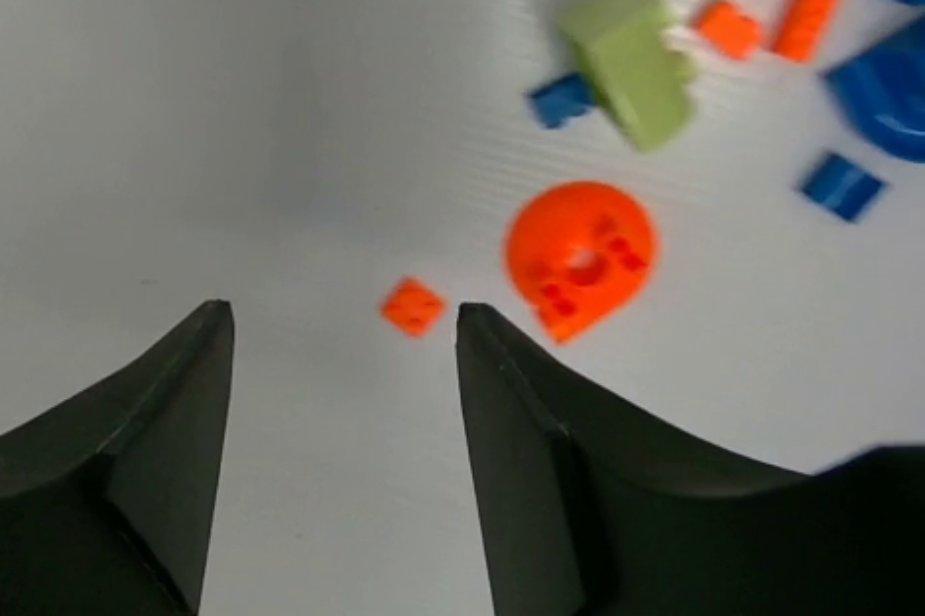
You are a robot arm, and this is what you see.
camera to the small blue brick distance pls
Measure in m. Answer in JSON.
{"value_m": 0.223}
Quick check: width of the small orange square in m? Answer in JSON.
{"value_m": 0.018}
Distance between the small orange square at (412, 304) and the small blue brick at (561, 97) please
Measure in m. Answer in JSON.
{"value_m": 0.083}
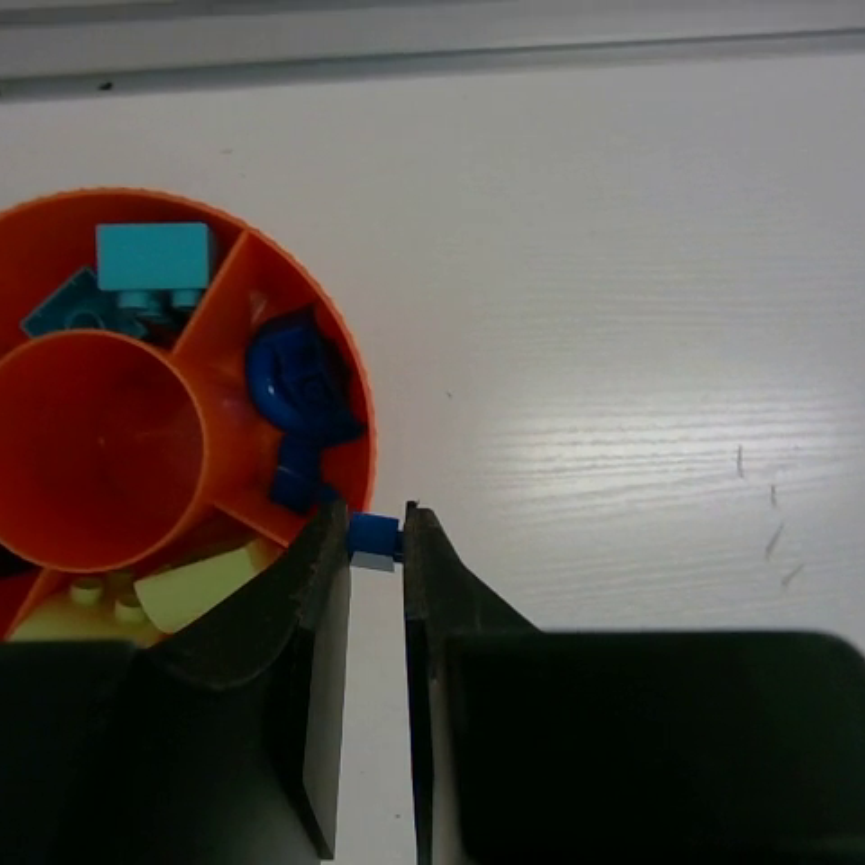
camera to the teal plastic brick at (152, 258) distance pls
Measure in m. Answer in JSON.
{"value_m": 0.202}
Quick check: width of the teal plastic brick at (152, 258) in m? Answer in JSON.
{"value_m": 0.031}
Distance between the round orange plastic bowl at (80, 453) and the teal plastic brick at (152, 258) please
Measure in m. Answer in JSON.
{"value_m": 0.075}
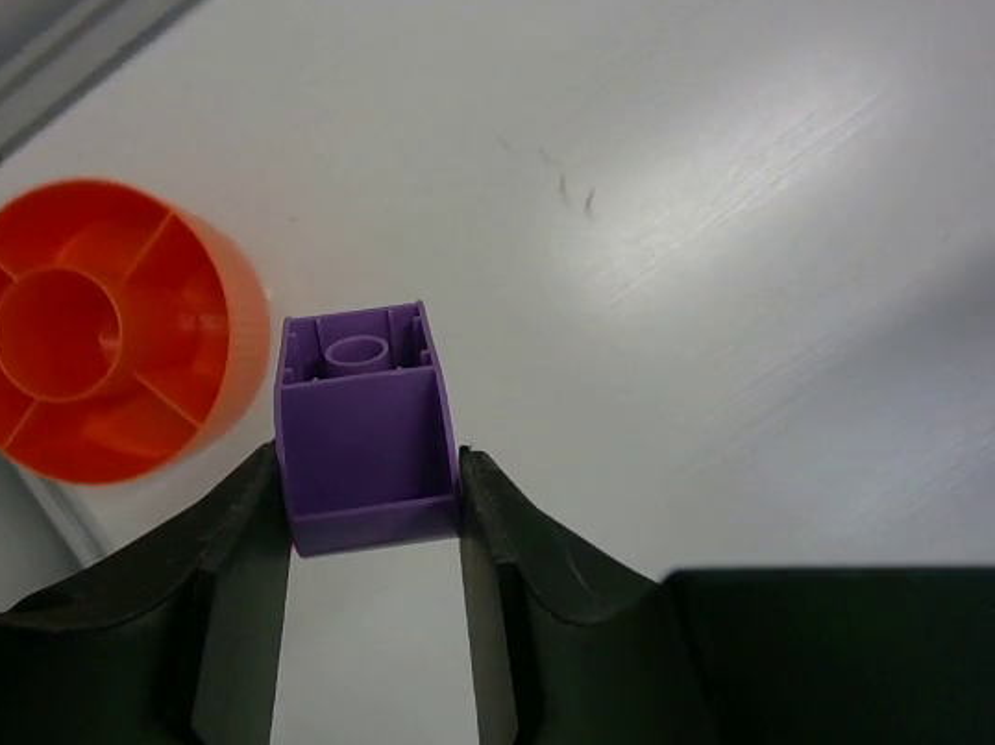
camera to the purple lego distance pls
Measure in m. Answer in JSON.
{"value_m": 0.136}
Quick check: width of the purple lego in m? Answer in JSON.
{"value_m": 0.033}
